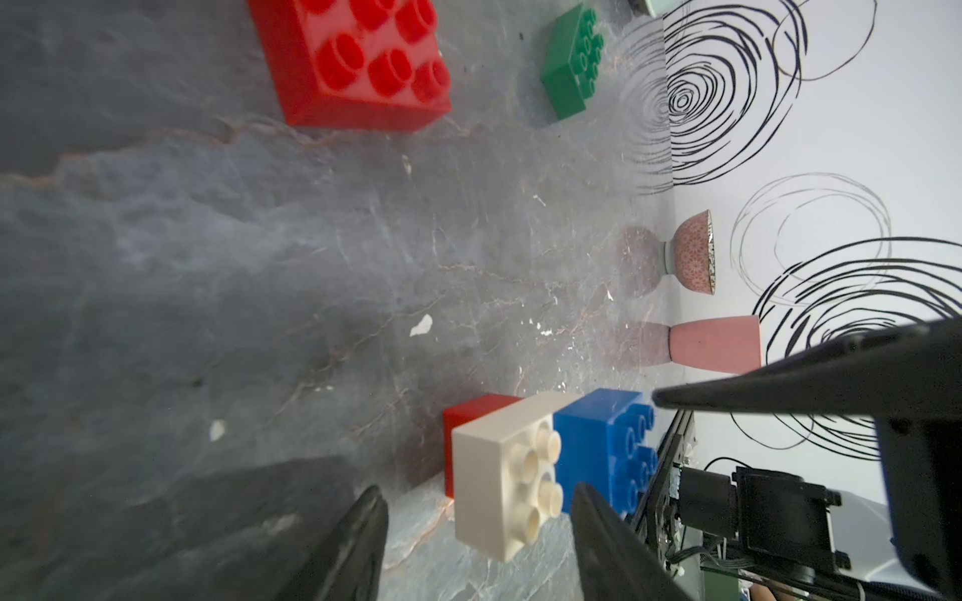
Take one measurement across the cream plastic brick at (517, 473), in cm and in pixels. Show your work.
Actual span ≈ 3.4 cm
Opposite edges: (453, 463), (554, 480)
Span in the image = √((554 − 453)² + (480 − 463)²) = 102 px
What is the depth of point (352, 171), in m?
0.104
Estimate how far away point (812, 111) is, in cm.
53.7
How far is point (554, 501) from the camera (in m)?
0.106
